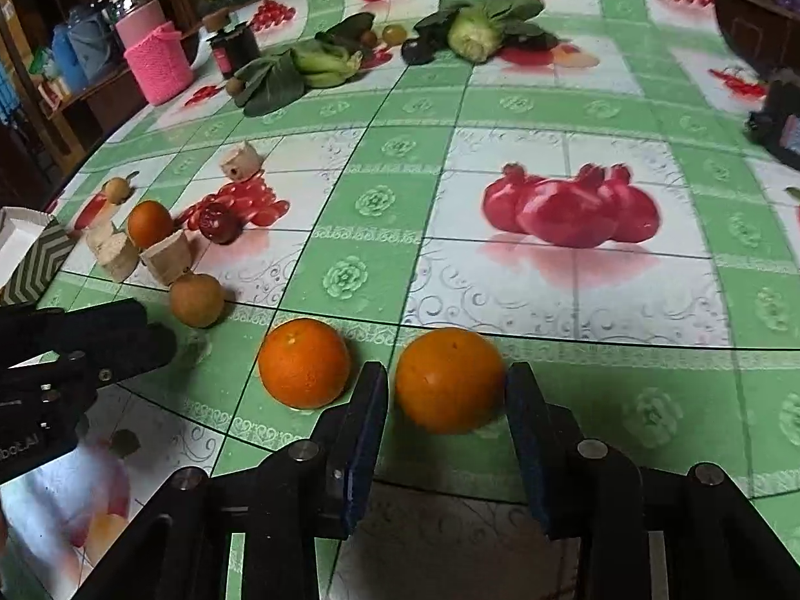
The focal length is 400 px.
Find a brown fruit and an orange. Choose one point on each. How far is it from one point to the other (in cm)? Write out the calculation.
Brown fruit: at (195, 298), depth ≈ 15.1 cm
Orange: at (448, 385), depth ≈ 10.8 cm
Gap in the image plane ≈ 11.1 cm
Depth gap = 15.1 - 10.8 = 4.3 cm
Distance = sqrt(gap in the image plane^2 + depth gap^2) = sqrt(11.1^2 + 4.3^2) = 11.9 cm
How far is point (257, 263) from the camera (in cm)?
18.5
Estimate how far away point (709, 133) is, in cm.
21.1
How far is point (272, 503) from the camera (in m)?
0.060
